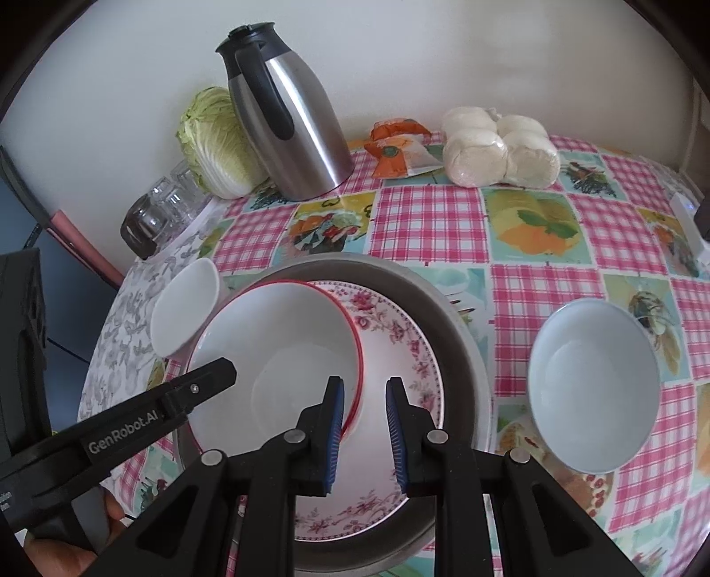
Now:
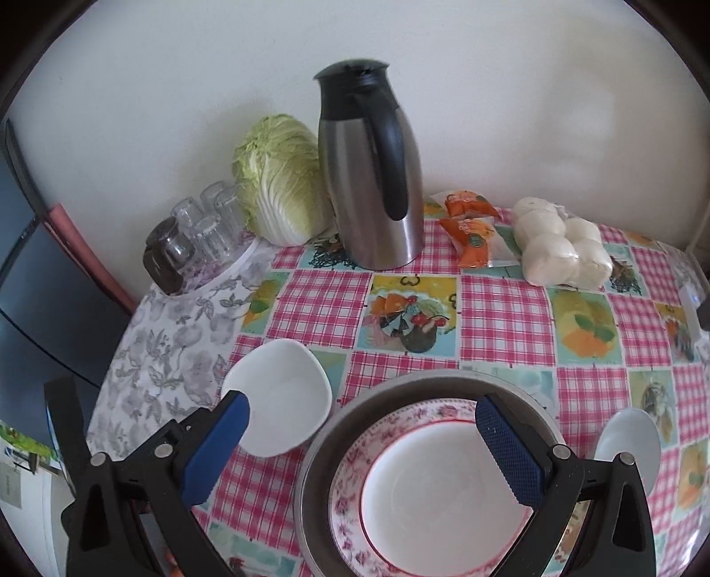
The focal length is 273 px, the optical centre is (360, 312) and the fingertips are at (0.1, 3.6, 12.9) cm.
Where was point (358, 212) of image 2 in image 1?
[274, 147]
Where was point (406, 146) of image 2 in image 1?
[302, 81]
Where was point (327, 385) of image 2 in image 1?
[217, 286]
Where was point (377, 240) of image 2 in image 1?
[298, 171]
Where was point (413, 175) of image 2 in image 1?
[315, 105]
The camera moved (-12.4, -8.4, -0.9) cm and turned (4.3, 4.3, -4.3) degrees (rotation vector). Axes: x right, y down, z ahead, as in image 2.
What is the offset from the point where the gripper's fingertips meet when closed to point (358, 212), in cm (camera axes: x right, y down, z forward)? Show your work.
In image 1: (274, 147)
Lens distortion: too large to triangulate
Estimated depth ≈ 31.6 cm
Right of the camera ≈ -0.2 cm
Down from the camera ≈ -12.2 cm
From the fingertips = (right, down, depth) − fingertips = (-0.2, -12.2, 31.6) − (0.1, 3.6, 12.9) = (-0.3, -15.8, 18.7) cm
Would closing now pinch that exact spot? no
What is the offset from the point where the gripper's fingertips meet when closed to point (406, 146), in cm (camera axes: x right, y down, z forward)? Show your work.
In image 1: (302, 81)
Lens distortion: too large to triangulate
Estimated depth ≈ 26.0 cm
Right of the camera ≈ 5.1 cm
Down from the camera ≈ -18.4 cm
From the fingertips = (right, down, depth) − fingertips = (5.1, -18.4, 26.0) − (0.1, 3.6, 12.9) = (5.0, -22.0, 13.1) cm
Would closing now pinch that exact spot? no
